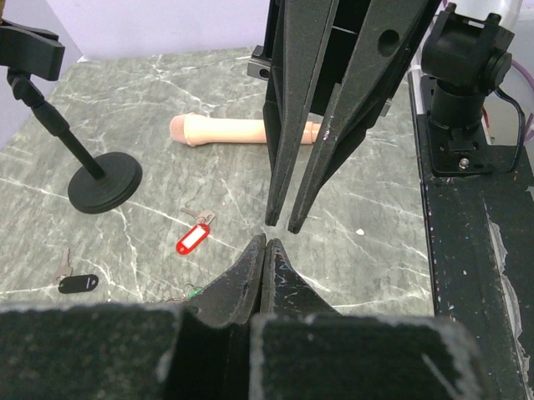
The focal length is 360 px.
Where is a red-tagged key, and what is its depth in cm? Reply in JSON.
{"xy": [199, 231], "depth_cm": 45.7}
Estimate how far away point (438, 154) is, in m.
0.46
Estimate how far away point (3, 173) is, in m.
0.60
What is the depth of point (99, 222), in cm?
49.9
